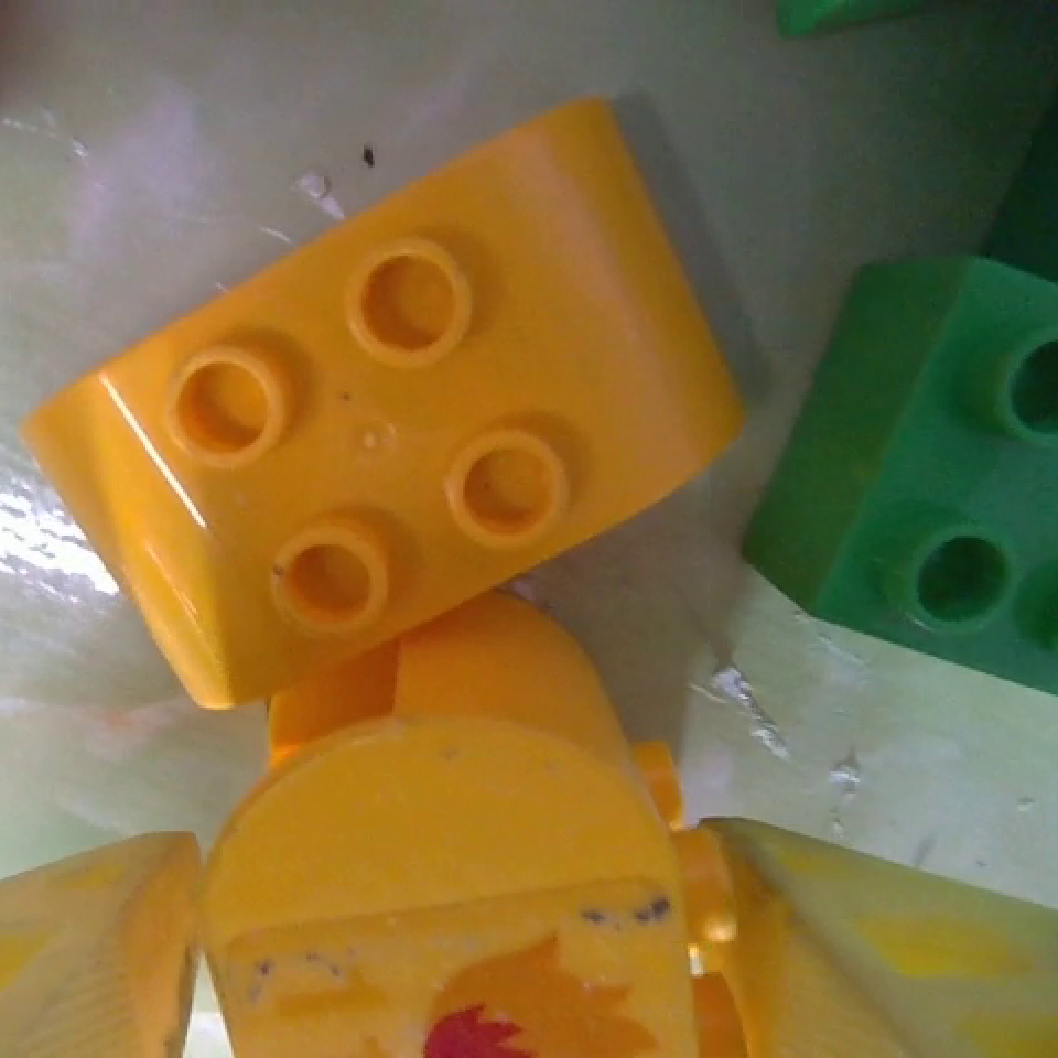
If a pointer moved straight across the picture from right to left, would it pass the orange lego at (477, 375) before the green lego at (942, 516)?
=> no
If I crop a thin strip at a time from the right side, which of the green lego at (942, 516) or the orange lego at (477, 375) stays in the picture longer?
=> the orange lego
